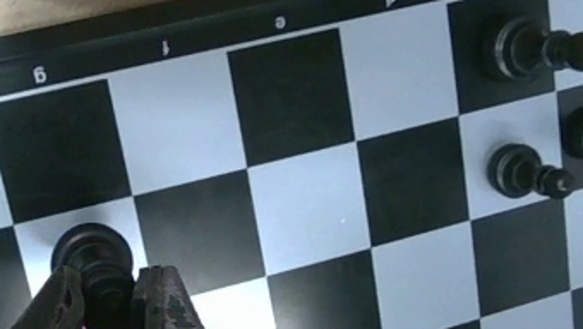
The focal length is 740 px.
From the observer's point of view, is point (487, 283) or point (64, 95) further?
point (487, 283)

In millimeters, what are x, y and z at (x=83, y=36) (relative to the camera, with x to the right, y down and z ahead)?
(-51, -32, 176)

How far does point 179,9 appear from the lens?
7.25 inches

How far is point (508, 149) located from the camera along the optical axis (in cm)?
22.2

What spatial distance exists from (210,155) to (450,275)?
0.271 feet

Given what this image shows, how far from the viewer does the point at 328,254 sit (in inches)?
8.34

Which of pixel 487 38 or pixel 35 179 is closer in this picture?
pixel 35 179

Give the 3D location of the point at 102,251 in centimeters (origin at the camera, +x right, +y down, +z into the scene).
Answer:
(-4.2, 1.9, 15.8)

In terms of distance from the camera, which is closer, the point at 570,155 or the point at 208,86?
the point at 208,86

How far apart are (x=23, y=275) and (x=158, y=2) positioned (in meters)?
0.078

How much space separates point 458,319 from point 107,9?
5.41 inches

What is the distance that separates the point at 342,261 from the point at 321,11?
2.75 inches

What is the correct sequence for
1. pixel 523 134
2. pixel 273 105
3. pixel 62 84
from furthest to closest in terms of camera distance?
pixel 523 134 → pixel 273 105 → pixel 62 84

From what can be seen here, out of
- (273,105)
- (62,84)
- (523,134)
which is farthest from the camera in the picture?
(523,134)

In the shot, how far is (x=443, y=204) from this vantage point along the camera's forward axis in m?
0.222

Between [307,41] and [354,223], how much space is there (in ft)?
0.173

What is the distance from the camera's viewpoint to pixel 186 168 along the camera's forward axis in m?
0.192

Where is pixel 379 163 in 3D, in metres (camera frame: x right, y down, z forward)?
(0.023, 0.000, 0.212)

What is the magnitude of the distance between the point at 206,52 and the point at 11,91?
1.98 inches

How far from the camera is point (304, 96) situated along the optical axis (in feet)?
0.656

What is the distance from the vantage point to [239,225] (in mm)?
201

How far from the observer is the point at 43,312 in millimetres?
109

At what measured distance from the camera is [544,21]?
0.222 metres
